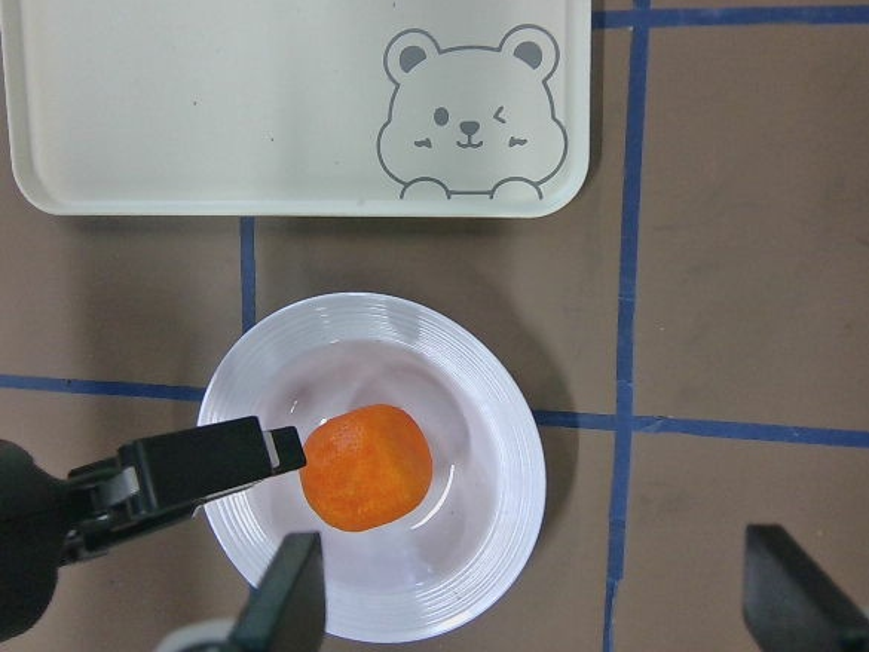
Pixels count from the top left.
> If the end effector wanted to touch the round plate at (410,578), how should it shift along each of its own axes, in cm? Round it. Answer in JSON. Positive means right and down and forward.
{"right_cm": -6, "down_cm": 15, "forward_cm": 27}
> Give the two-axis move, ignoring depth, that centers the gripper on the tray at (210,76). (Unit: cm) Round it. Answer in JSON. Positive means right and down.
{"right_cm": -18, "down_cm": -16}
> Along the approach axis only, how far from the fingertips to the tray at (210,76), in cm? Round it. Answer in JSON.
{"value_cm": 29}
